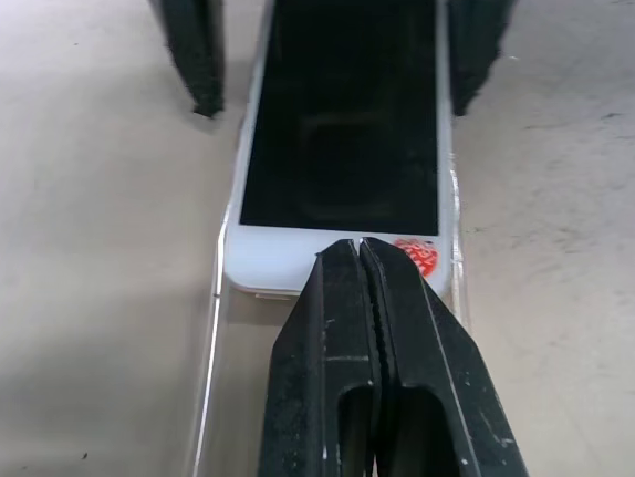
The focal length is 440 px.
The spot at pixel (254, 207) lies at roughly 4.2 in from the camera.
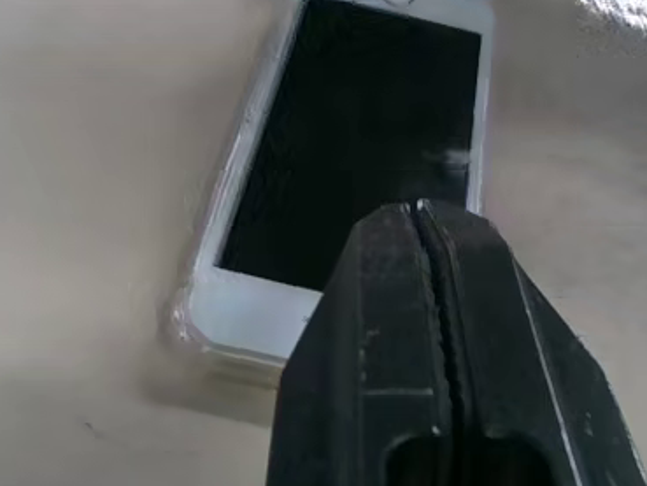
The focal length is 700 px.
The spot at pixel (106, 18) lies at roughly 7.1 in from the camera.
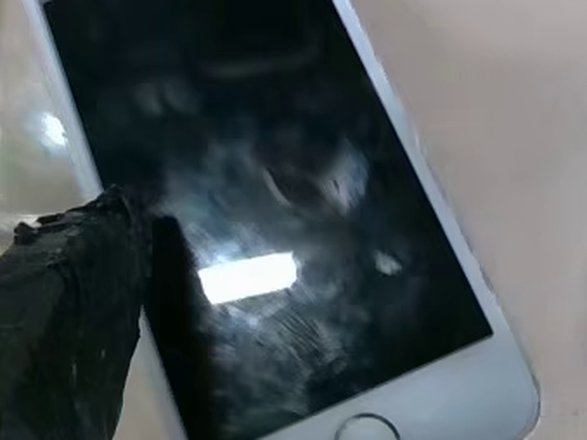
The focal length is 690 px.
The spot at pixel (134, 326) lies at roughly 3.8 in from the camera.
